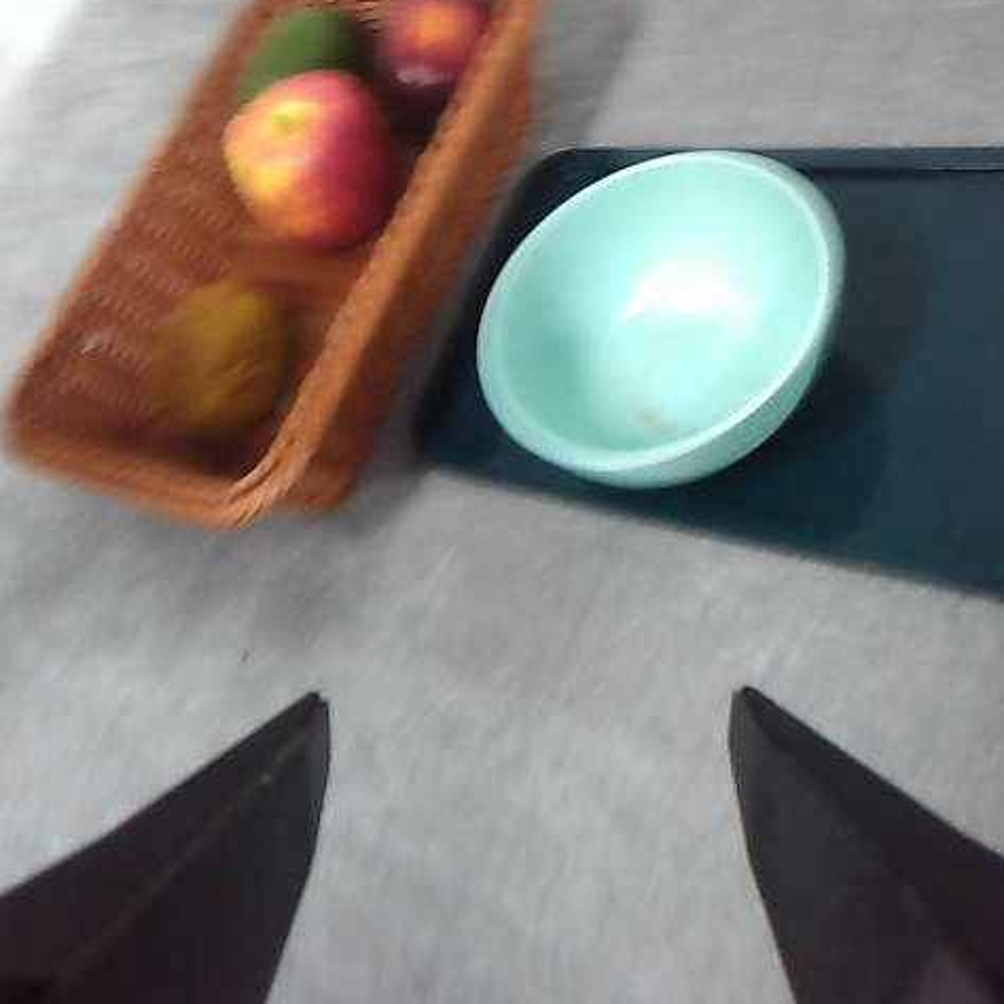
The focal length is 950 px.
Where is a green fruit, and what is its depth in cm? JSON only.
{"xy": [301, 39], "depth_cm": 46.0}
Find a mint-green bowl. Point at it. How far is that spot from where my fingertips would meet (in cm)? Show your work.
Where the fingertips would meet: at (532, 722), depth ≈ 12.3 cm
Mint-green bowl: at (661, 314), depth ≈ 37.5 cm
Ahead = object depth - fingertip depth = 37.5 - 12.3 = 25.2 cm
Right of the fingertips ≈ 5.3 cm
Down from the fingertips ≈ -10.0 cm
Total distance = sqrt(ahead^2 + right^2 + down^2) = sqrt(25.2^2 + 5.3^2 + (-10.0)^2) = 27.6 cm
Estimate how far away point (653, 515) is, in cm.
34.5
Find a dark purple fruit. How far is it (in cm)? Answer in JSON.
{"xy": [435, 34], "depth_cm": 41.6}
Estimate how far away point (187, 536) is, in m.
0.449
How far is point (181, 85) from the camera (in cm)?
63.0
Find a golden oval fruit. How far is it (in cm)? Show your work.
Pixel: (227, 354)
Edges: (220, 282), (220, 433)
Apparent size = 433 - 282 = 151 px
True size ≈ 7.0 cm
Distance from the camera = focal length * true size / apparent size = 950 * 7.0 / 151 = 44.0 cm
